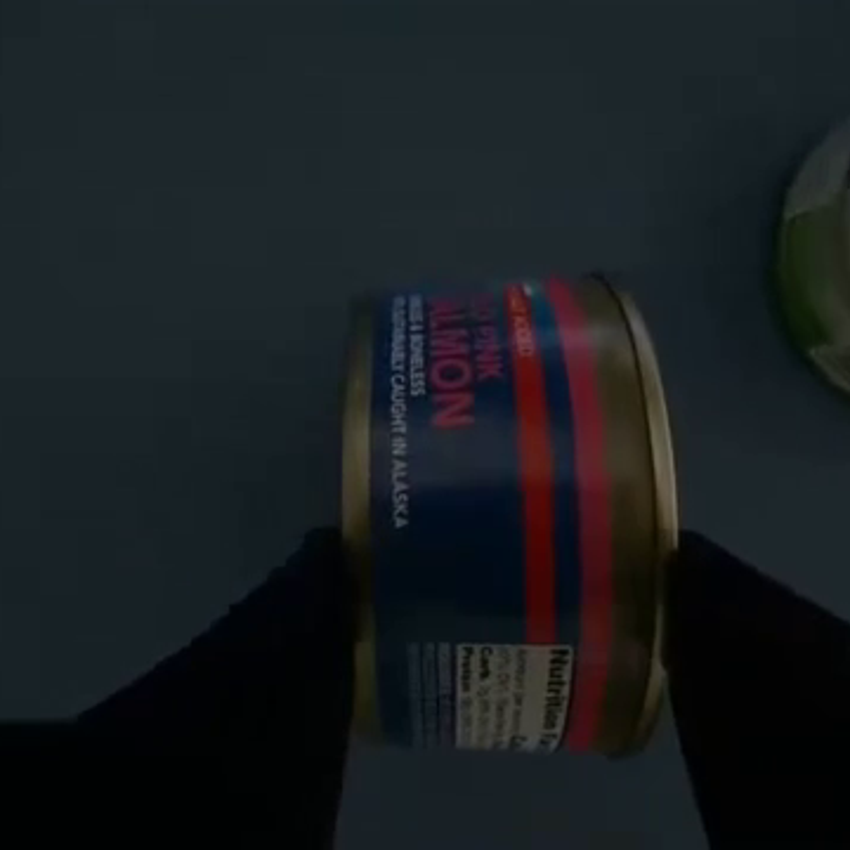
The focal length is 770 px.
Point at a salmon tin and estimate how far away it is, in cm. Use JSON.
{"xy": [501, 508], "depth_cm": 9.4}
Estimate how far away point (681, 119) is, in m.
0.194
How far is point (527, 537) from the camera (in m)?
0.094
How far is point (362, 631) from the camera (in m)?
0.095
